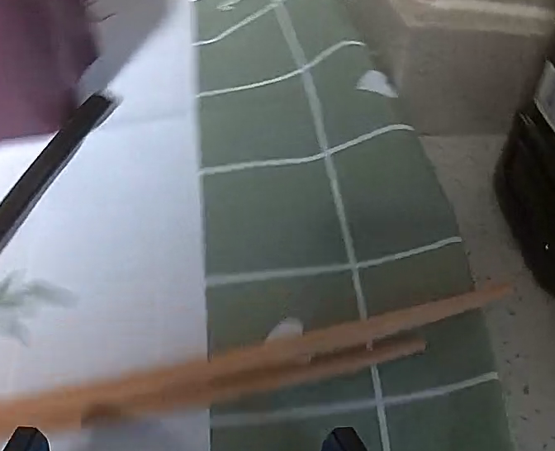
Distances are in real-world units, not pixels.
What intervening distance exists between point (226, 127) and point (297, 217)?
5.4 centimetres

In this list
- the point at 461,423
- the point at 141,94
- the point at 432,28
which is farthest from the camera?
the point at 141,94

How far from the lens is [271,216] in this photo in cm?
17.8

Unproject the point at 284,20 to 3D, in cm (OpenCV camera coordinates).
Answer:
(0.6, -9.9, 23.2)

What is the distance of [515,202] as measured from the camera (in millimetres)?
174

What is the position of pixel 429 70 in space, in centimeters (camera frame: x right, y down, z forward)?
(5.9, -6.0, 18.4)

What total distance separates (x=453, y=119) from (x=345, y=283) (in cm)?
9.2

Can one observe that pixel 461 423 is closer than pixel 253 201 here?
Yes

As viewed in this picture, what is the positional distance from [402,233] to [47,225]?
0.422 feet

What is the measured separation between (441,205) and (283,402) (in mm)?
84

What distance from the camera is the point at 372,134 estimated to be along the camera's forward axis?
0.19 meters

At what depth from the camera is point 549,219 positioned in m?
0.15

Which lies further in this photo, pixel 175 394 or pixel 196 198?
pixel 196 198

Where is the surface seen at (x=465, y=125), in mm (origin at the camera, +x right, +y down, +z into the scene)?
(81, -44, 205)

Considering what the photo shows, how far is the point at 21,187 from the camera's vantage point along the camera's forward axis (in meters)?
0.19

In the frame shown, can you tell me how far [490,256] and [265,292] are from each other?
0.272ft

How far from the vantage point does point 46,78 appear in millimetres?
189

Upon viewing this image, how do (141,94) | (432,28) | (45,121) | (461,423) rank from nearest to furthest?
(461,423) < (432,28) < (45,121) < (141,94)

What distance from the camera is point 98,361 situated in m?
0.15

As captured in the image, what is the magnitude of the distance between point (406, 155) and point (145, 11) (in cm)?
18.1

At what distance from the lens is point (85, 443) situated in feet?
0.43

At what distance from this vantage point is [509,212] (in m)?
0.18
